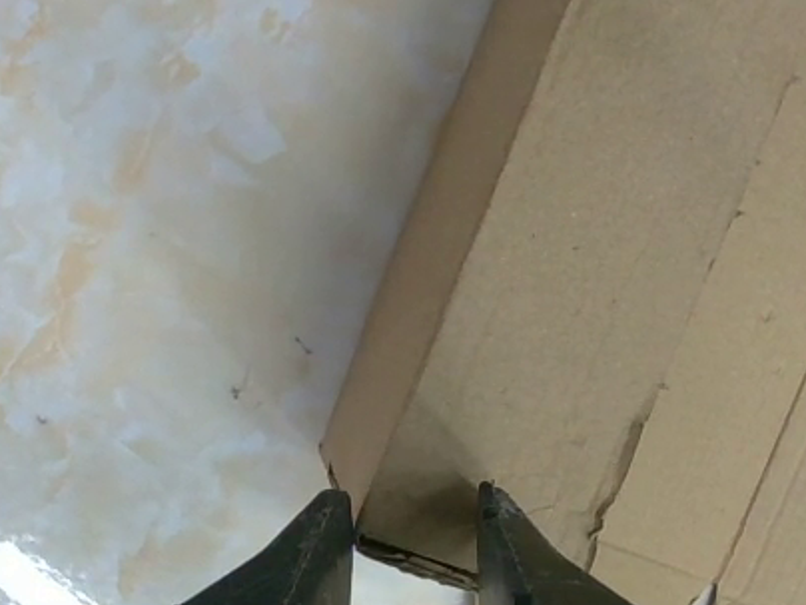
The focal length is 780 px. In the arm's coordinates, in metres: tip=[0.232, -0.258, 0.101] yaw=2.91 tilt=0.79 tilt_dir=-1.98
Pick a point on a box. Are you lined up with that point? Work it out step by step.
Box: pixel (657, 228)
Going straight down, the gripper lands at: (412, 508)
Gap right in the image: about 0.047 m
Gap up in the image: about 0.052 m
Image right, in the arm's axes = (cos(yaw), sin(yaw)) = (cos(2.91), sin(2.91)) = (-0.973, 0.230)
Image up, in the arm's axes = (-sin(yaw), cos(yaw)) = (-0.230, -0.973)
Move = gap right * image right + gap up * image up = 0.047 * (-0.973, 0.230) + 0.052 * (-0.230, -0.973) = (-0.058, -0.040) m
New position = tip + move = (0.232, -0.258) + (-0.058, -0.040) = (0.174, -0.298) m
Length of the move = sqrt((-0.058)^2 + (-0.040)^2) = 0.070 m
Lined up (within 0.02 m)? 0.070 >= 0.02, so no
